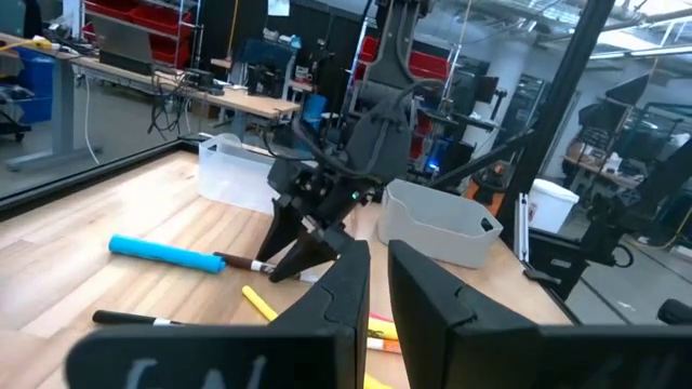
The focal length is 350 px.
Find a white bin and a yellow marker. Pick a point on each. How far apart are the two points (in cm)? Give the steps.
White bin: pixel (460, 236), depth ≈ 55.3 cm
Yellow marker: pixel (263, 307), depth ≈ 35.0 cm
Gap across the image ≈ 26.6 cm
Depth gap = 55.3 - 35.0 = 20.3 cm
Straight-line distance = √(gap across the image² + depth gap²) = √(26.6² + 20.3²) = 33.5 cm
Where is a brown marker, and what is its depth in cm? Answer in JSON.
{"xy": [239, 263], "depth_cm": 41.0}
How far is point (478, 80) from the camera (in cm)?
414.9
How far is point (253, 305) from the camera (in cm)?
35.7
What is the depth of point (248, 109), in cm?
187.5
